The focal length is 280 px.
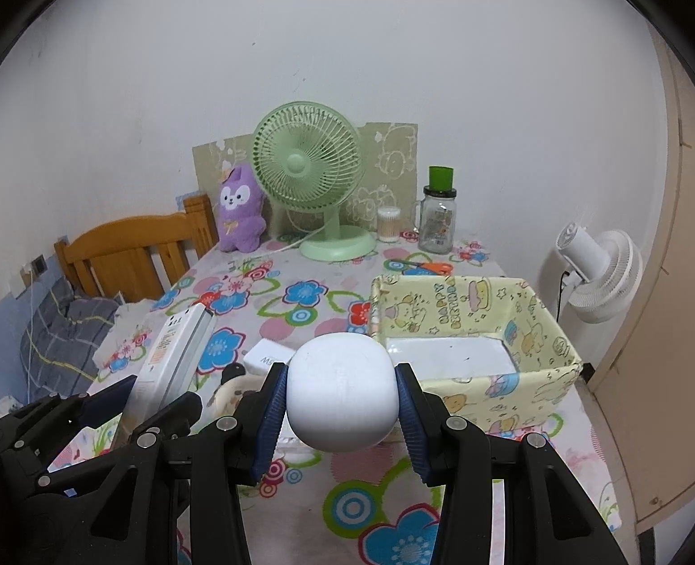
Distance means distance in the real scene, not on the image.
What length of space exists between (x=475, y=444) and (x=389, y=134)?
0.67m

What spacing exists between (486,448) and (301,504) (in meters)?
0.20

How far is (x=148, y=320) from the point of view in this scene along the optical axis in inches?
16.55

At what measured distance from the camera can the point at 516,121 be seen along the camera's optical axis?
52.9cm

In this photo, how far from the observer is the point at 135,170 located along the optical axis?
2.080 feet

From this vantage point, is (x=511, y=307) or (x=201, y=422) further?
(x=511, y=307)

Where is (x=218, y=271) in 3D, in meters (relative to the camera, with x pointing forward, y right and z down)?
(0.567, -0.284, -0.026)

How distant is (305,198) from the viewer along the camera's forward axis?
48.3 cm

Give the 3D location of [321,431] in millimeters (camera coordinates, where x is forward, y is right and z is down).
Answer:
(96, -10, 58)

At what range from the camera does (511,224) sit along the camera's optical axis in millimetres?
675

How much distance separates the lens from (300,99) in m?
0.56

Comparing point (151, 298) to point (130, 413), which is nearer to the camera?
point (130, 413)

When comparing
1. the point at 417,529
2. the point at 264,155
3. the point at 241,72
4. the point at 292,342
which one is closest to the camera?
the point at 417,529

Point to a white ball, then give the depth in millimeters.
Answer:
[342,390], 100 millimeters

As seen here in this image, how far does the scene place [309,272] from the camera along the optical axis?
0.53 m

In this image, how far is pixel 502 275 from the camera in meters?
0.50

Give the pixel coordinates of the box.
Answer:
[545,384]

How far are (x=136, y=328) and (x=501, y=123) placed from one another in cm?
93.6

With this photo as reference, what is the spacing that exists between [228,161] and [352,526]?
0.78 m
